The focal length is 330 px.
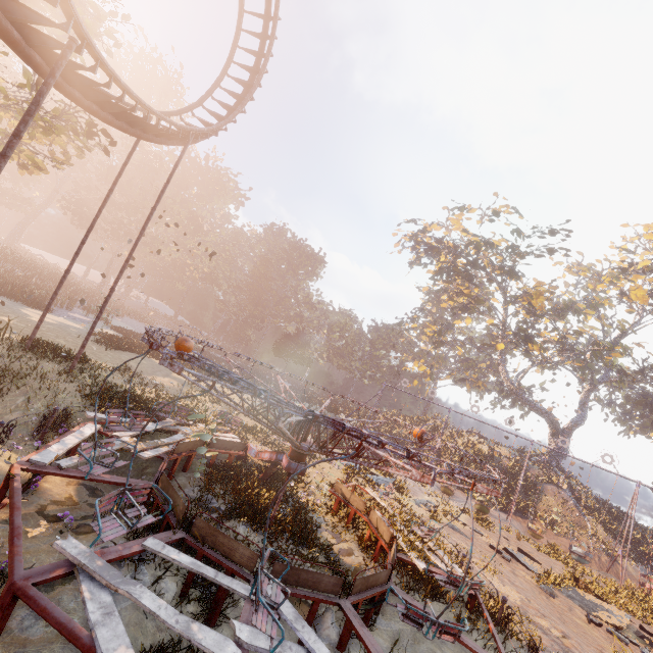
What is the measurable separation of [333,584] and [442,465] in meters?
27.7

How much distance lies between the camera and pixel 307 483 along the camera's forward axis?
13.6 metres

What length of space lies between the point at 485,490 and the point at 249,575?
4.89 metres

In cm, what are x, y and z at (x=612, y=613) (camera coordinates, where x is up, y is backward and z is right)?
(-1214, -1380, 1209)

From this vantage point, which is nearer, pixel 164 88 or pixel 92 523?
pixel 92 523

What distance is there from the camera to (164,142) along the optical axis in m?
14.7

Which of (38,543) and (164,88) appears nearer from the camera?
(38,543)

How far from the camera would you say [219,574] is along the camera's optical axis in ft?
18.7

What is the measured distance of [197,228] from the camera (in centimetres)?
6156

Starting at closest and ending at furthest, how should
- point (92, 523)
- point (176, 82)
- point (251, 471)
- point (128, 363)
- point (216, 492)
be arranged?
point (92, 523) → point (216, 492) → point (251, 471) → point (128, 363) → point (176, 82)

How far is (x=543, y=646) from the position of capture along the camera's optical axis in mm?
8555

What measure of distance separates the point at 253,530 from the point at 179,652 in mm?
3265

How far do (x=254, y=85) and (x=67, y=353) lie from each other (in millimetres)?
16548

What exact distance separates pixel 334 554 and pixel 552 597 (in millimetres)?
10692

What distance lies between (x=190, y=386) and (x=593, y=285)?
134 ft

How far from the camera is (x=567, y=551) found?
2280 centimetres

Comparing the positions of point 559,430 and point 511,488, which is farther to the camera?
point 559,430

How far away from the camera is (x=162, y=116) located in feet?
40.5

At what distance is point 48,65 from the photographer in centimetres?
812

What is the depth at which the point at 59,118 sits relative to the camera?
16.9 meters

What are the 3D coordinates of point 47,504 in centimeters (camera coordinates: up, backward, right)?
(-410, -752, -642)

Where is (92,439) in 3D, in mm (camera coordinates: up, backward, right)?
(-3534, -10234, -7340)

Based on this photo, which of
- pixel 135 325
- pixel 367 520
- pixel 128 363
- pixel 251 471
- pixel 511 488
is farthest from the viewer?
pixel 135 325
